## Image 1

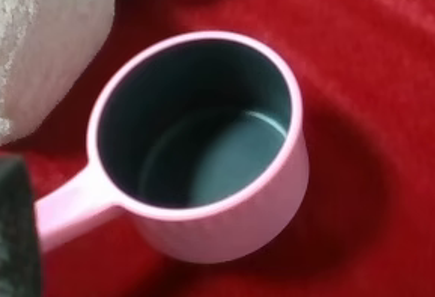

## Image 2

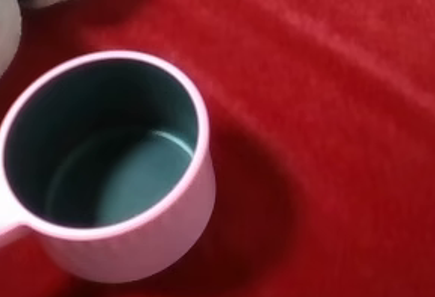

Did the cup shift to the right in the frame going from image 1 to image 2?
no
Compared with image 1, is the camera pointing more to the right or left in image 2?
right
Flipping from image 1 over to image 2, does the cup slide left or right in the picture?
left
